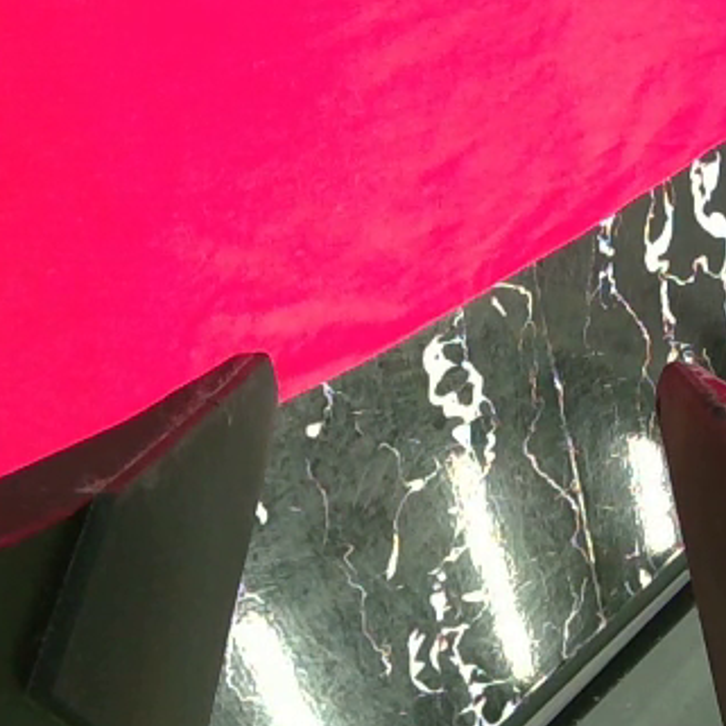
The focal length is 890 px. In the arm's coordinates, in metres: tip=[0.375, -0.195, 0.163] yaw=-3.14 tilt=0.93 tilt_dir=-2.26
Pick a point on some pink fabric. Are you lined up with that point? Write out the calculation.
Pink fabric: at (184, 44)
Spot straight below the gripper: (143, 251)
Error right in the picture: about 0.015 m
Error up in the picture: about 0.060 m
Picture right, in the arm's axes = (cos(yaw), sin(yaw)) = (cos(-3.14), sin(-3.14)) = (-1.000, -0.002)
Picture up, in the arm's axes = (-sin(yaw), cos(yaw)) = (0.002, -1.000)
Move = error right * picture right + error up * picture up = 0.015 * (-1.000, -0.002) + 0.060 * (0.002, -1.000) = (-0.015, -0.060) m
Target = tip + move = (0.375, -0.195) + (-0.015, -0.060) = (0.360, -0.255) m
Distance to move = sqrt((-0.015)^2 + (-0.060)^2) = 0.062 m
Lined up (within 0.02 m)? 0.062 >= 0.02, so no
